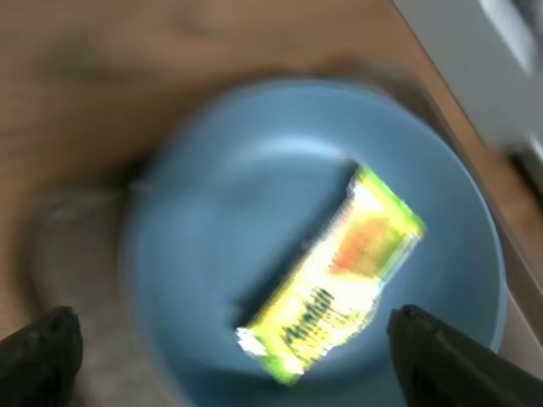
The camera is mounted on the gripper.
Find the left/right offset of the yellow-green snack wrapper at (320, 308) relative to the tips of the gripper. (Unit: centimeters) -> 5.1 cm right
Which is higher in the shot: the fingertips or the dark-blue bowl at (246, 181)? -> the dark-blue bowl at (246, 181)
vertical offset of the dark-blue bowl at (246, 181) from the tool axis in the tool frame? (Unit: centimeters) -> 4.3 cm down
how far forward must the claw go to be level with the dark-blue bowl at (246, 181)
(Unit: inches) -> 6.7 in
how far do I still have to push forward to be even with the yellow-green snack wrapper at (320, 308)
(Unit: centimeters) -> 10.8 cm
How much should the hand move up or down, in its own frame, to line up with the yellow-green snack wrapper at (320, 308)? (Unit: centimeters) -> 9.5 cm down
